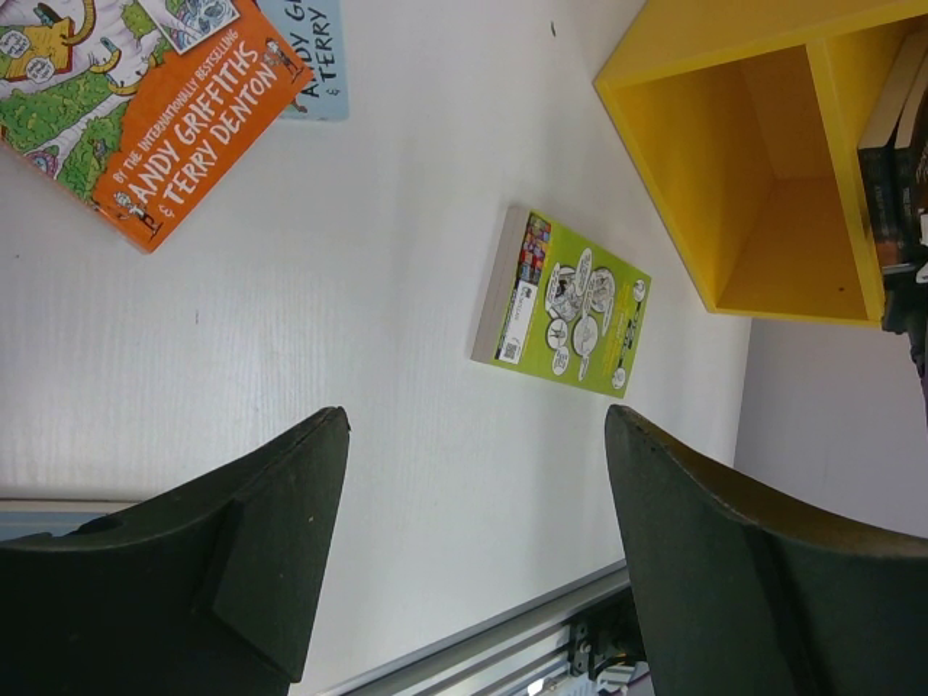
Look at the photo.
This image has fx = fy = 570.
Is it false that the orange book @ column 134, row 100 sits right of the photo's centre?
A: no B: yes
=> B
Listing the orange book @ column 134, row 100 and the blue book @ column 308, row 22 by position from left to right, someone accidentally reversed the order. Which ended up first, the blue book @ column 308, row 22 or the orange book @ column 134, row 100?
A: the orange book B: the blue book
=> B
Which way, leftward or rightward in the camera's view, must the green book @ column 561, row 318 be slid to knock into the blue book @ column 308, row 22?
A: leftward B: rightward
=> A
Were the photo printed and hung upside down on a wall, which of the green book @ column 561, row 318 or the blue book @ column 308, row 22 would be seen nearer the ceiling?
A: the green book B: the blue book
=> A
With one ping from a sonar on the camera, would it pick up the echo off the orange book @ column 134, row 100 before the one off the green book @ column 561, row 318?
A: yes B: no
=> A
